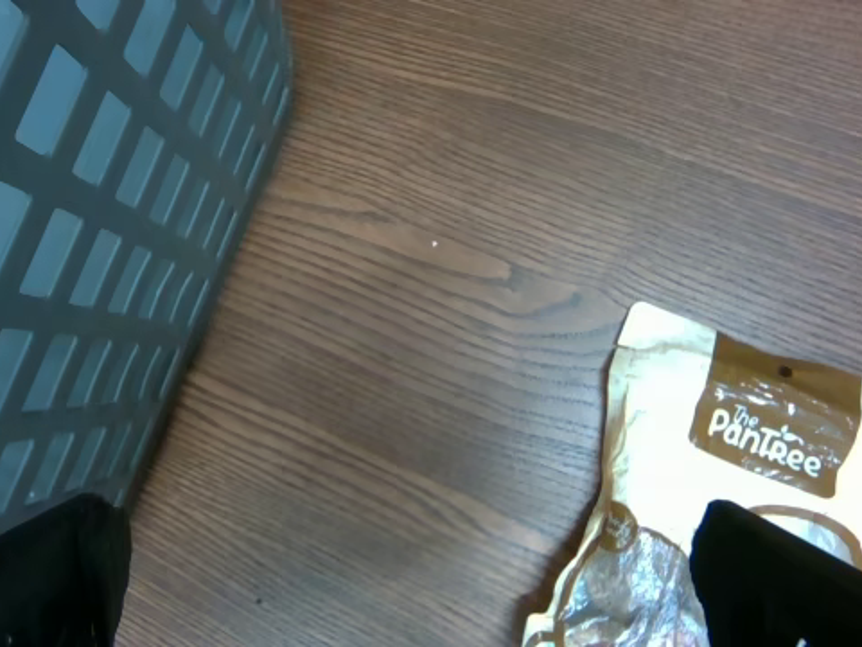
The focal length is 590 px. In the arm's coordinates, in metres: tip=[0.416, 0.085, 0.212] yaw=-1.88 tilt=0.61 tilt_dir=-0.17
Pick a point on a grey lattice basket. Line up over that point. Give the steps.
Grey lattice basket: pixel (51, 128)
Where the gripper would land: (434, 448)
Error right in the image ≈ -0.093 m
Error up in the image ≈ 0.091 m
Image right, in the arm's axes = (cos(yaw), sin(yaw)) = (cos(-1.88), sin(-1.88)) = (-0.304, -0.953)
Image up, in the arm's axes = (-sin(yaw), cos(yaw)) = (0.953, -0.304)
Move = error right * image right + error up * image up = -0.093 * (-0.304, -0.953) + 0.091 * (0.953, -0.304) = (0.115, 0.061) m
New position = tip + move = (0.416, 0.085) + (0.115, 0.061) = (0.531, 0.146) m
Length of the move = sqrt(0.115^2 + 0.061^2) = 0.130 m
Lined up before moving (within 0.02 m)? 0.130 >= 0.02, so no
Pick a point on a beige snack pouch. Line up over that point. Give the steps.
Beige snack pouch: pixel (742, 425)
Where the gripper would land: (434, 448)
Error right in the image ≈ 0.147 m
Error up in the image ≈ 0.014 m
Image right, in the arm's axes = (cos(yaw), sin(yaw)) = (cos(-1.88), sin(-1.88)) = (-0.304, -0.953)
Image up, in the arm's axes = (-sin(yaw), cos(yaw)) = (0.953, -0.304)
Move = error right * image right + error up * image up = 0.147 * (-0.304, -0.953) + 0.014 * (0.953, -0.304) = (-0.031, -0.144) m
New position = tip + move = (0.416, 0.085) + (-0.031, -0.144) = (0.385, -0.059) m
Length of the move = sqrt((-0.031)^2 + (-0.144)^2) = 0.147 m
Lined up before moving (within 0.02 m)? 0.147 >= 0.02, so no
